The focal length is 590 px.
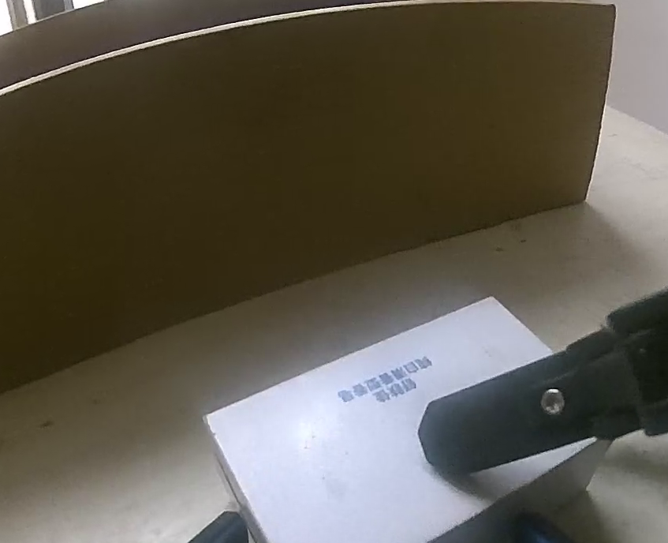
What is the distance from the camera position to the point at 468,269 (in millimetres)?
277

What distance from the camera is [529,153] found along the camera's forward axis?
0.949 feet

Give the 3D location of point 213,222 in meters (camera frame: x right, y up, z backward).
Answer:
(-0.049, 0.021, -0.236)

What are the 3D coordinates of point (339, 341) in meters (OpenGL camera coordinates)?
(0.002, -0.029, -0.239)

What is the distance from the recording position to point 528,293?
0.259 meters

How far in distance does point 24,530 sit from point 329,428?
0.409 ft

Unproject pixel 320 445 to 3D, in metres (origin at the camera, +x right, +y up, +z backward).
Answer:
(-0.004, -0.043, -0.140)

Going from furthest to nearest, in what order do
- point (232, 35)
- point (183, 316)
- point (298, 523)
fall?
1. point (183, 316)
2. point (232, 35)
3. point (298, 523)

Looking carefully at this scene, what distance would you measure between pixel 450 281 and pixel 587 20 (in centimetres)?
15.1

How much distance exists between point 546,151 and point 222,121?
17.3cm

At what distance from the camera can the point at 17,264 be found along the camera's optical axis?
0.207 meters

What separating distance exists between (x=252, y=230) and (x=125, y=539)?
134 mm

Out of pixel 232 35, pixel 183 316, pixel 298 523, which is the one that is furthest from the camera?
pixel 183 316

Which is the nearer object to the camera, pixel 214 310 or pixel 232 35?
pixel 232 35

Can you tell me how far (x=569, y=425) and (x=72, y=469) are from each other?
177 millimetres

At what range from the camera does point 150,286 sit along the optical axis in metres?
0.239

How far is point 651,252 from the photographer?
0.288 m

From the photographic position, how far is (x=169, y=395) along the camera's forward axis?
221mm

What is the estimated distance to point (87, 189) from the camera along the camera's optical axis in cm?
20.4

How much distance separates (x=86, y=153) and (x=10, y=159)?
29 millimetres

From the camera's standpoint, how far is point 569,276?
0.884 ft

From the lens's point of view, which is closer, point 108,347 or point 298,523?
point 298,523

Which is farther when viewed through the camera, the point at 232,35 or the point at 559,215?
the point at 559,215
